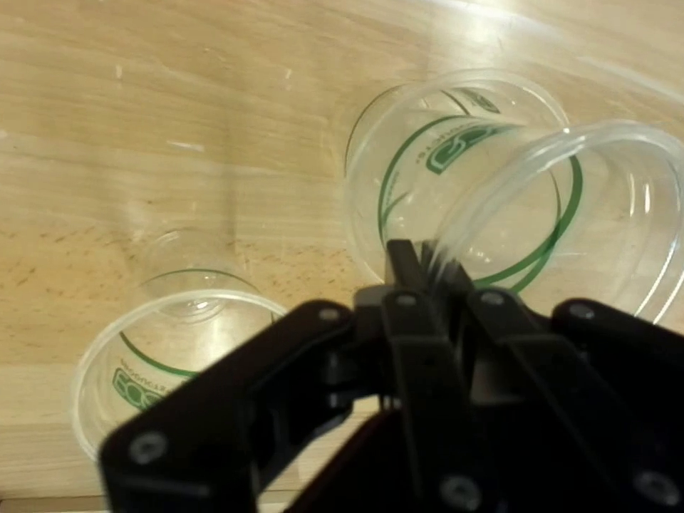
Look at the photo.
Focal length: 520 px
From the camera, point (486, 369) is more distant than point (114, 489) by 3.9 cm.
Point (500, 104) sits 28.3 cm from the camera.
Relative to point (190, 384), point (100, 132) is further back by 13.8 cm.
From where the picture was taken, point (6, 420) is about 27.9 cm away.
Point (375, 58) has a depth from the camera of 25.5 cm.
Straight-line distance, point (100, 132) to point (500, 104): 20.1 cm.
The distance separating point (190, 384) and point (375, 58) is roughly 20.5 cm.
